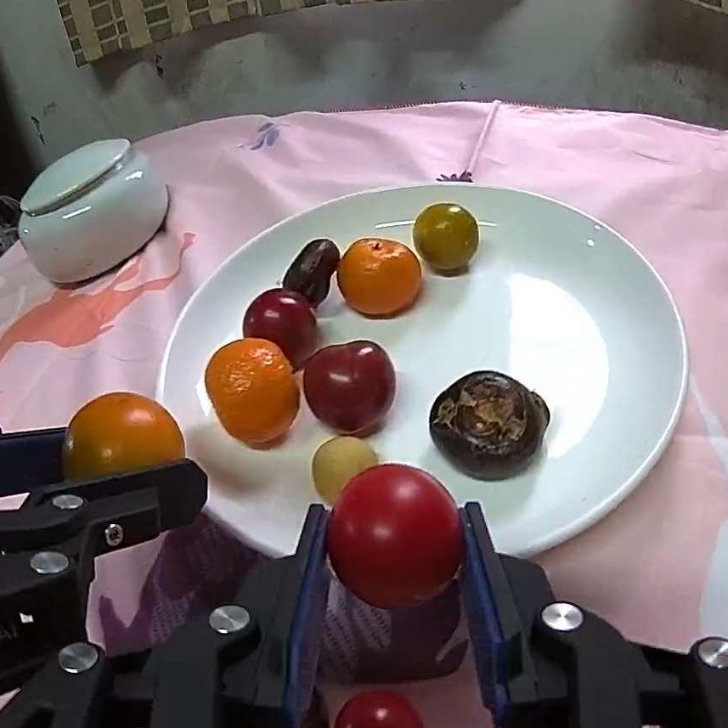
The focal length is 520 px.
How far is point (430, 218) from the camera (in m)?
0.285
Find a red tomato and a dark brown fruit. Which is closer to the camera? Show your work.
Red tomato: pixel (392, 521), depth ≈ 10.4 cm
Dark brown fruit: pixel (487, 420), depth ≈ 20.1 cm
Depths: 10.4 < 20.1
Closer: red tomato
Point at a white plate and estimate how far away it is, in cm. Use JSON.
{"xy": [557, 301], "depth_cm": 27.5}
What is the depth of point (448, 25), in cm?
75.0
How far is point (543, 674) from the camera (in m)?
0.067
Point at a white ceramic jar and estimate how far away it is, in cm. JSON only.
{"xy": [95, 206], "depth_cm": 33.7}
